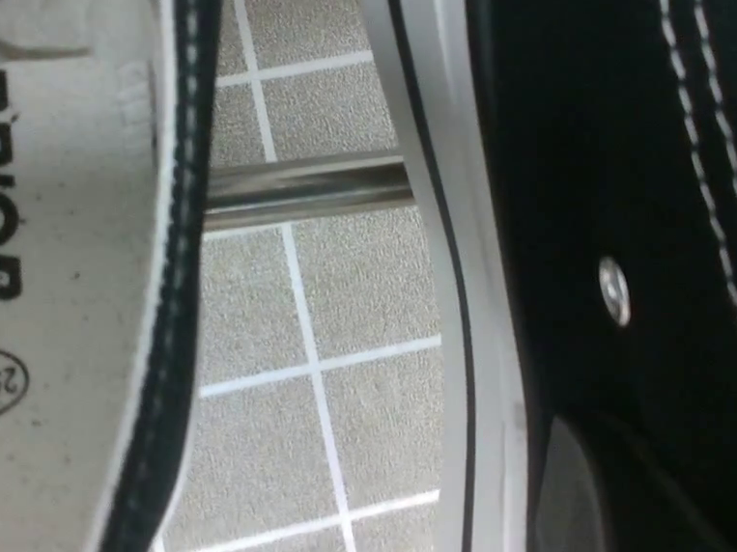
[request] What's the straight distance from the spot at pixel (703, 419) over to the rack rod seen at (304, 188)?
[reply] approximately 149 mm
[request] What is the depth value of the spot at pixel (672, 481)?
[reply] approximately 102 mm
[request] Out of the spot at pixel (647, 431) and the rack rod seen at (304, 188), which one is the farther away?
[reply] the rack rod seen at (304, 188)
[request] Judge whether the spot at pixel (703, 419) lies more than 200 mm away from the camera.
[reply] no
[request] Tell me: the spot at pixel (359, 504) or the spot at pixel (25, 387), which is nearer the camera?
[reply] the spot at pixel (25, 387)
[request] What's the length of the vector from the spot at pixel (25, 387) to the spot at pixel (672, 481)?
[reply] approximately 88 mm
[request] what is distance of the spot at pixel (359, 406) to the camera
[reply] approximately 233 mm
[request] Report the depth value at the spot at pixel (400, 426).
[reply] approximately 235 mm
